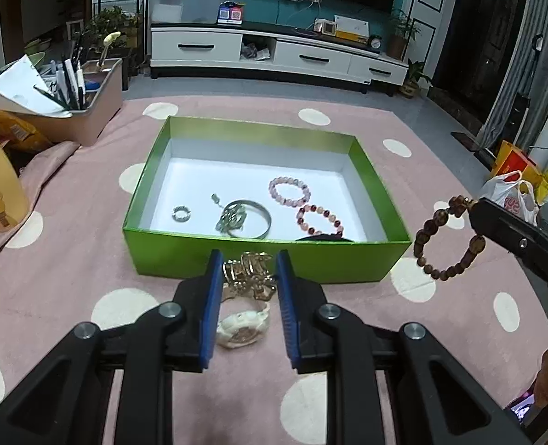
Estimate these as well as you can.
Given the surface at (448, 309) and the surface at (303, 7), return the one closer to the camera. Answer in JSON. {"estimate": "surface at (448, 309)"}
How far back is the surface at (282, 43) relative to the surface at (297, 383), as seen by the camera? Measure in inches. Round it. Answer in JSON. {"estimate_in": 55}
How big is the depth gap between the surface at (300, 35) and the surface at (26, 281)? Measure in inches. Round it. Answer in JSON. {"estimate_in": 56}
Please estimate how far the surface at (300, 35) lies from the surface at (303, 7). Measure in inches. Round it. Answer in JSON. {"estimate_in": 14}
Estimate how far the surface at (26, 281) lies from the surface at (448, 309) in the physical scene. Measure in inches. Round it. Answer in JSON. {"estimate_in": 20}
